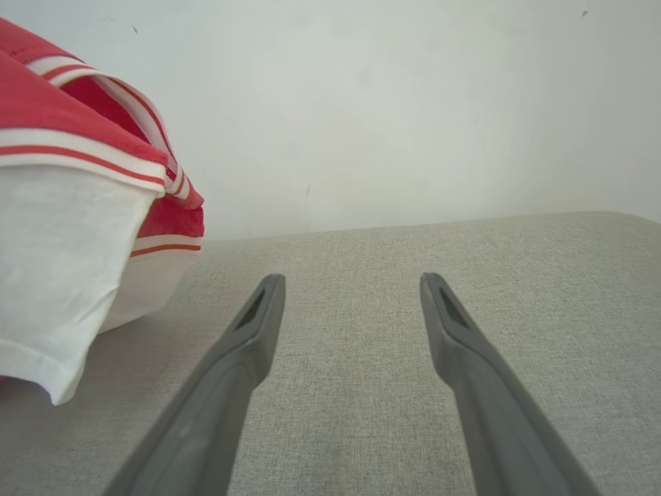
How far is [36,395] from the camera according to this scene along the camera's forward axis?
0.243 metres

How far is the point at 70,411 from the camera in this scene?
0.743 feet

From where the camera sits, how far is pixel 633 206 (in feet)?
1.542

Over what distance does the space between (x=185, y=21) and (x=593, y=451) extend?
22.46 inches

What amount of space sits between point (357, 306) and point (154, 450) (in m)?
0.215

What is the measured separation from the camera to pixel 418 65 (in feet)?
1.388

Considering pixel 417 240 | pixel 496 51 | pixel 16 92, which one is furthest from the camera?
pixel 496 51

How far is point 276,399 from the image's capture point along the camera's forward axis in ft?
0.681

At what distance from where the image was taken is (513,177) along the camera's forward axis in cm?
47.7

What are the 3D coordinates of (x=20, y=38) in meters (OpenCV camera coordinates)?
(-0.160, -0.108, 0.180)

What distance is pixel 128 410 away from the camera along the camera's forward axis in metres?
0.220

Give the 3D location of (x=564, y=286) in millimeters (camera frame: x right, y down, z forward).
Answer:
(186, 31, 251)

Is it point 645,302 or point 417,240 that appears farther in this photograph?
point 417,240

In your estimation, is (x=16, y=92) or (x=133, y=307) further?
(x=133, y=307)

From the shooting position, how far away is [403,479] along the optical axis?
16.1 centimetres

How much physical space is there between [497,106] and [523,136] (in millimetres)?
58

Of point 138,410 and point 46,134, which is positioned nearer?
point 46,134

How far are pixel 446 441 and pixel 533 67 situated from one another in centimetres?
45.0

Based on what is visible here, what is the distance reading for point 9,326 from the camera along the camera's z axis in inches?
6.78

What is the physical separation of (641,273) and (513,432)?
0.297 m

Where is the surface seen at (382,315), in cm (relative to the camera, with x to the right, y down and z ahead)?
(4.0, 5.1, 25.5)

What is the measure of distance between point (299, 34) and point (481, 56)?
0.231 metres

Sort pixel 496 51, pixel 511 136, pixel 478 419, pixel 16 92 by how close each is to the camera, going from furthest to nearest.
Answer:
pixel 511 136 > pixel 496 51 > pixel 16 92 > pixel 478 419
